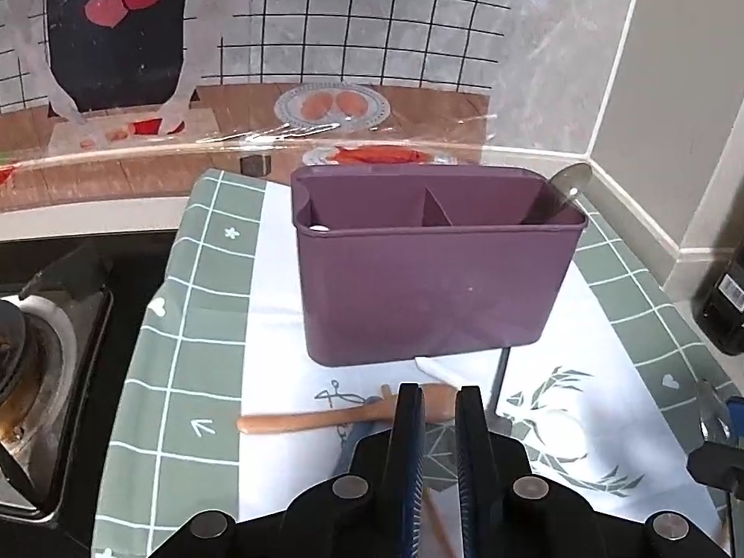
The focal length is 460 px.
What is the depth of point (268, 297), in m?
0.342
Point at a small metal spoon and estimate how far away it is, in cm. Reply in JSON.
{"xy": [568, 181], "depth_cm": 32.0}
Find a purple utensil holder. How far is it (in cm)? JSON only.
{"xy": [424, 261], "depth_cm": 26.8}
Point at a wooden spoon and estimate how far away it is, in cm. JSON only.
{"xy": [440, 396], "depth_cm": 29.9}
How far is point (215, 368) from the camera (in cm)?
27.9
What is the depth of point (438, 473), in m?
0.256
